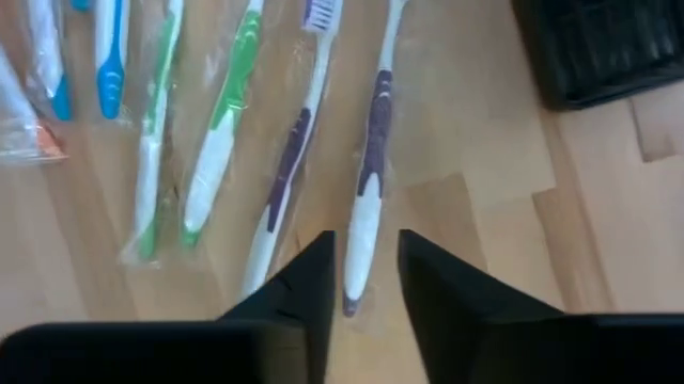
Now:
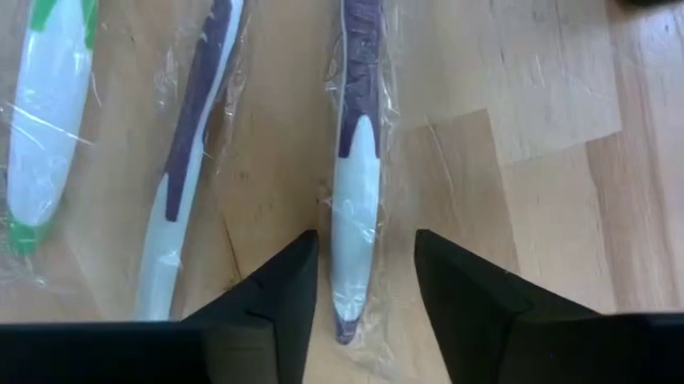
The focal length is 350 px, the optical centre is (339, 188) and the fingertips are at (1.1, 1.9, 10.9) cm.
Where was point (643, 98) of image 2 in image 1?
[570, 166]
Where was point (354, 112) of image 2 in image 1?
[368, 170]
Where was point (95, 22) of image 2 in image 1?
[238, 124]
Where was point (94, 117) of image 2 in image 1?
[231, 172]
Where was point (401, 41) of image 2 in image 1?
[403, 131]
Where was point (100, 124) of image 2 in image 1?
[234, 175]
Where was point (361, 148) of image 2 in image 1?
[370, 191]
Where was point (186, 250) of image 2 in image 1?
[275, 250]
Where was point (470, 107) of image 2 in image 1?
[451, 171]
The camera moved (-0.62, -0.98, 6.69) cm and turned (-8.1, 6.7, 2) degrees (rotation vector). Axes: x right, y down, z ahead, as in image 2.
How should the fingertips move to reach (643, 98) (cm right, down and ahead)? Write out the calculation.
Match in image 1: (570, 166)
Lens distortion: small
With the camera's turn undone = (570, 166) rotated by (8.1, -6.7, -2) degrees = (517, 112)
Parallax in x = 517 - 643 = -126 px
Pixels from centre = 517 - 339 = 178 px
Depth = (focal length * move right - pixels from centre * move ahead) / parallax = (350 * (-0.62) - 178 * 6.69) / (-126) = (-217 - 1190.82) / (-126) = -1407.82 / (-126) = 11.2 cm
Right of the camera ≈ 9.9 cm
Down from the camera ≈ -2.9 cm
Offset = (right, down, depth) - fingertips = (9.9, -2.9, 11.2) - (1.1, 1.9, 10.9) = (8.8, -4.8, 0.3) cm
Between the fingers? no
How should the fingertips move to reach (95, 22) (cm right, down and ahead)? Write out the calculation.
Match in image 1: (238, 124)
Lens distortion: small
With the camera's turn undone = (238, 124) rotated by (8.1, -6.7, -2) degrees = (184, 72)
Parallax in x = 184 - 95 = 89 px
Pixels from centre = 184 - 339 = -155 px
Depth = (focal length * move right - pixels from centre * move ahead) / parallax = (350 * (-0.62) - (-155) * 6.69) / 89 = (-217 - (-1036.95)) / 89 = 819.95 / 89 = 9.2 cm
Right of the camera ≈ -6.6 cm
Down from the camera ≈ -4.5 cm
Offset = (right, down, depth) - fingertips = (-6.6, -4.5, 9.2) - (1.1, 1.9, 10.9) = (-7.7, -6.4, -1.7) cm
Between the fingers? no
